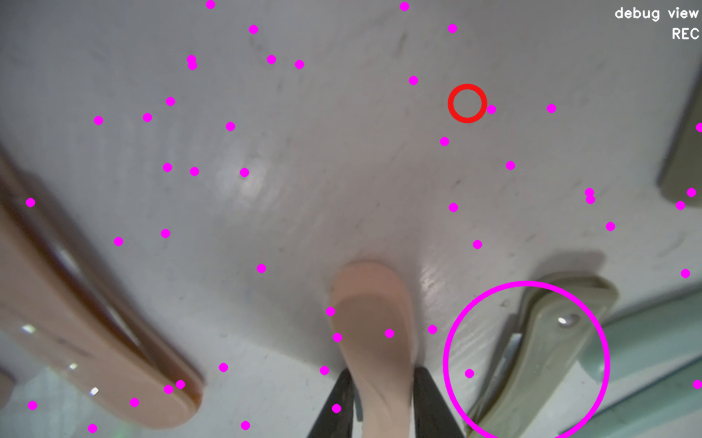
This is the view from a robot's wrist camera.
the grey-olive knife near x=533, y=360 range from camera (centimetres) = 8.2
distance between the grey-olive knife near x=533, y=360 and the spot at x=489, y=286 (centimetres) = 3.4
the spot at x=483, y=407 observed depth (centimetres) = 10.4
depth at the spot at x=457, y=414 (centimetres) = 11.2
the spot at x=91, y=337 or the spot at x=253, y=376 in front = spot at x=91, y=337
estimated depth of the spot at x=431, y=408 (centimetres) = 6.9
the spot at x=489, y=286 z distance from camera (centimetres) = 7.2
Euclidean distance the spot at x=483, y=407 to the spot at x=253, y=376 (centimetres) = 9.5
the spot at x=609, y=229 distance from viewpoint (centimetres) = 6.4
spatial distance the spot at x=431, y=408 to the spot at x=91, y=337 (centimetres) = 9.1
